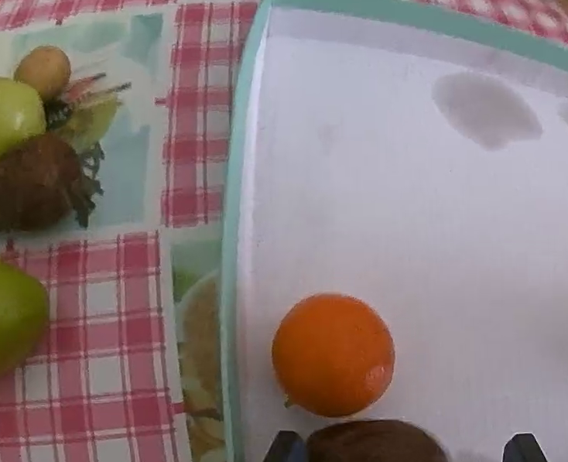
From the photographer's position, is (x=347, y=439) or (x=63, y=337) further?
(x=63, y=337)

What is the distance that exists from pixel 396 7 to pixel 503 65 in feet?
0.222

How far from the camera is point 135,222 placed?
0.170 m

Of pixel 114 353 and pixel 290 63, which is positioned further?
pixel 290 63

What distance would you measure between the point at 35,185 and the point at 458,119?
0.177 meters

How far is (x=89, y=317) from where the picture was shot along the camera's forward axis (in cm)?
15.3

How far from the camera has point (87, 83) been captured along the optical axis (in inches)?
7.76

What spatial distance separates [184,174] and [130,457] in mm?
103

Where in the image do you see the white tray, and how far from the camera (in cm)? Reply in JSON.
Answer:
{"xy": [470, 205], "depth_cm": 18.6}

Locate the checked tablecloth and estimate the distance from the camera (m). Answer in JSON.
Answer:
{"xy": [29, 391], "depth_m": 0.139}

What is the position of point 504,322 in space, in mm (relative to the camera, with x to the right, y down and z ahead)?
(83, 34, 165)

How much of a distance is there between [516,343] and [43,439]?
0.574 feet

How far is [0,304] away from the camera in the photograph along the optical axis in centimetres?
12.5

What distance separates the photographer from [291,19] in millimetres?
205

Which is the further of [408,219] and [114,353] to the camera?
[408,219]

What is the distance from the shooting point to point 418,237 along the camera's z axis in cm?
17.6

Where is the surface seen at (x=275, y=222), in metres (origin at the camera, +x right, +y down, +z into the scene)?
(-0.003, -0.003, 0.172)

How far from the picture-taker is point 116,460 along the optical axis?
0.436ft

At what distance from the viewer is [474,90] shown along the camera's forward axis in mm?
218
